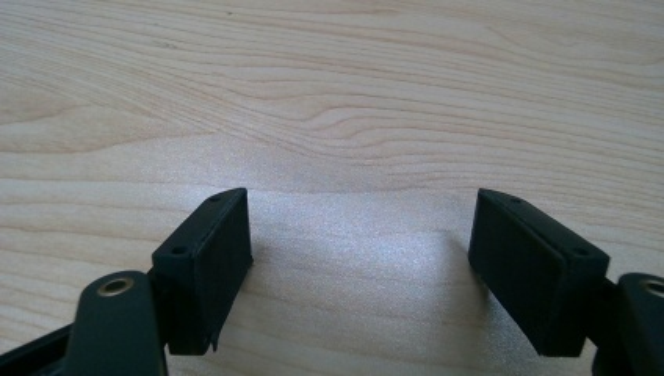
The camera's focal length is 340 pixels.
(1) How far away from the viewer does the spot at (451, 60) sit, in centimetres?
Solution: roughly 15 cm
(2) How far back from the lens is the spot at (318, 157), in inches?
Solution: roughly 5 in
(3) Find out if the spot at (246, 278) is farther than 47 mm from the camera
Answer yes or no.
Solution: yes
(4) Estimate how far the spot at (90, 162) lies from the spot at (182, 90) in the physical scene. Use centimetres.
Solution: roughly 4 cm
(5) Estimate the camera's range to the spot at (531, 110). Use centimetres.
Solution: roughly 13 cm
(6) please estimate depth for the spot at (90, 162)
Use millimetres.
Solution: roughly 122 mm
